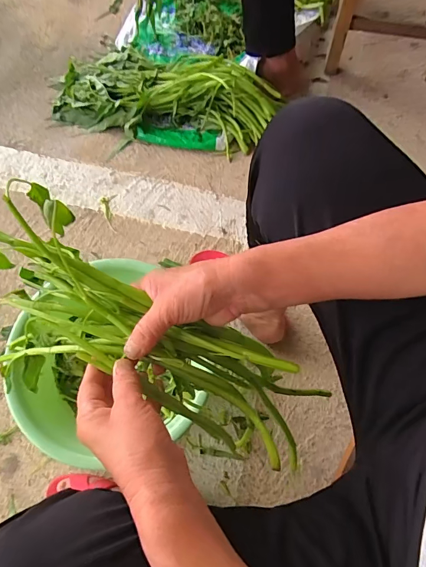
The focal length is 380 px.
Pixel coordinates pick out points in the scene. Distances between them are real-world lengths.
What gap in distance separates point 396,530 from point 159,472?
0.182 m

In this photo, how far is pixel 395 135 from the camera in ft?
3.175

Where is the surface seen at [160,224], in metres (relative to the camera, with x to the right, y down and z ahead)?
(-0.117, -0.130, 0.863)

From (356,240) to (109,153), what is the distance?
0.772m

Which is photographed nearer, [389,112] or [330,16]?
[389,112]

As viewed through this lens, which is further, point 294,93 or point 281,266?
point 294,93

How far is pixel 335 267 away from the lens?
12.25 inches

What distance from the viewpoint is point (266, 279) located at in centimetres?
31.8

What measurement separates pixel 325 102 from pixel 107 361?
323 millimetres

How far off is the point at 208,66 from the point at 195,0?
0.361 meters

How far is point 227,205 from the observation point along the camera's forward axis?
34.84 inches

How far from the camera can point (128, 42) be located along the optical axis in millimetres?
1030

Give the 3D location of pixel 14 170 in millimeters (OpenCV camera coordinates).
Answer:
(-456, -259, 883)

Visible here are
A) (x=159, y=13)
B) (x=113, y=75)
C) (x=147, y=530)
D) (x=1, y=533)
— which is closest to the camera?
(x=147, y=530)

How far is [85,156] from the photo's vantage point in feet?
3.026

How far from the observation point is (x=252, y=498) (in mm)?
651

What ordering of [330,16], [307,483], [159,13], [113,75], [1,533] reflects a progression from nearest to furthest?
[1,533]
[307,483]
[113,75]
[159,13]
[330,16]

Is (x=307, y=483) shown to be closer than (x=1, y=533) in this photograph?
No

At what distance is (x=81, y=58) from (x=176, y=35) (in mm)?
255

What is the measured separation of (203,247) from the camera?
32.53 inches

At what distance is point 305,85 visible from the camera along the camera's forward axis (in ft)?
3.372

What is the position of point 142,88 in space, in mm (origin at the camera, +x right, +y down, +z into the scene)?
(-166, -452, 919)

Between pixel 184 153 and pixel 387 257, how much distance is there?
72.1 centimetres
